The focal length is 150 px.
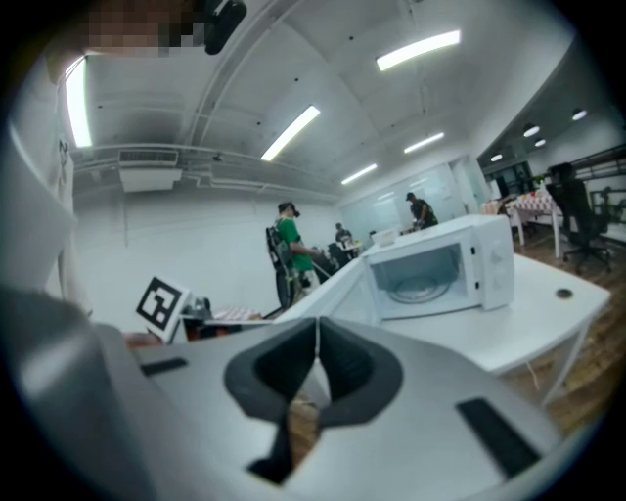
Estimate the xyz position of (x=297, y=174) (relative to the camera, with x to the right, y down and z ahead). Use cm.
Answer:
(-62.0, -224.1, 434.3)

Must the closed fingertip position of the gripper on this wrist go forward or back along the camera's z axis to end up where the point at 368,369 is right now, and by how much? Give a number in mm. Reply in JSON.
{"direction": "back", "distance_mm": 50}

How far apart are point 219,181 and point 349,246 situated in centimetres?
338.7

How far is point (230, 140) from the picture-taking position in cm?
234.6

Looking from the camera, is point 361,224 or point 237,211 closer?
point 237,211

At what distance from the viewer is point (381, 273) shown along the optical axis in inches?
25.37

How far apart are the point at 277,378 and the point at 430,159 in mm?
6009

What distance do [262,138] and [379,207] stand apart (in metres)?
4.262

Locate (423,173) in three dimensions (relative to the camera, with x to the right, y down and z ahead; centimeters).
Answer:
(350.0, -240.3, 399.6)

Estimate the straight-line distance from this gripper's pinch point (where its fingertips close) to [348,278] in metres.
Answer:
0.268

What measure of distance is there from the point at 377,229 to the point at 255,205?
409.8 cm

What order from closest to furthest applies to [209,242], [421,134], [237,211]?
[209,242], [237,211], [421,134]

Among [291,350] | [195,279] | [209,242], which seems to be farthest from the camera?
[209,242]

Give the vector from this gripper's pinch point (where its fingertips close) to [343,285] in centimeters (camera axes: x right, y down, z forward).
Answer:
(6.8, 3.9, 22.8)

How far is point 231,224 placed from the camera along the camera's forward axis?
9.265 feet

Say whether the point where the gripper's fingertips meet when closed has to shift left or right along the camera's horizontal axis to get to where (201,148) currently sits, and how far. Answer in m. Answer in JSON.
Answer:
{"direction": "left", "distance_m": 1.703}

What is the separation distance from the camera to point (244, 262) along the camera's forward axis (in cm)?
281.2

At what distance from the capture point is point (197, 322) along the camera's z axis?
5.45 inches

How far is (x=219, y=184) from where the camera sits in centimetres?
235.6

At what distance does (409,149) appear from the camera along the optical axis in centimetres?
332.6

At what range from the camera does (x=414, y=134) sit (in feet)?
11.658

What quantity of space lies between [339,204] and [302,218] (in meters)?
2.208

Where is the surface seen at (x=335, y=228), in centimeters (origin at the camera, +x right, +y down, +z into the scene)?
(65.6, -66.0, 548.7)

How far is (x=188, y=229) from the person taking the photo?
2.171 metres

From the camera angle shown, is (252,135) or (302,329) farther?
(252,135)

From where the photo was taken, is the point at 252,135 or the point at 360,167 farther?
the point at 360,167

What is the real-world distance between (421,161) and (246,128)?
16.839ft
